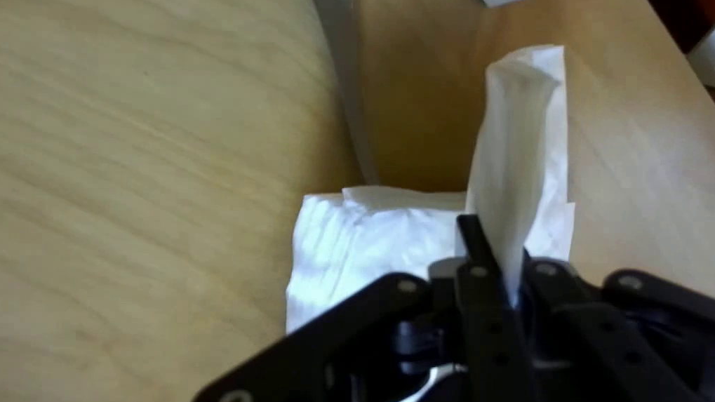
What is the distance between the surface at [612, 271] and the napkins at [512, 118], measured point to point? [m] Answer: approximately 0.218 m
Say how far the surface at [696, 61] is from the surface at [475, 15]. [m] Answer: approximately 0.289 m
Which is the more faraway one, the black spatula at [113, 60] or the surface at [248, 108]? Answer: The camera can't see the black spatula from here.
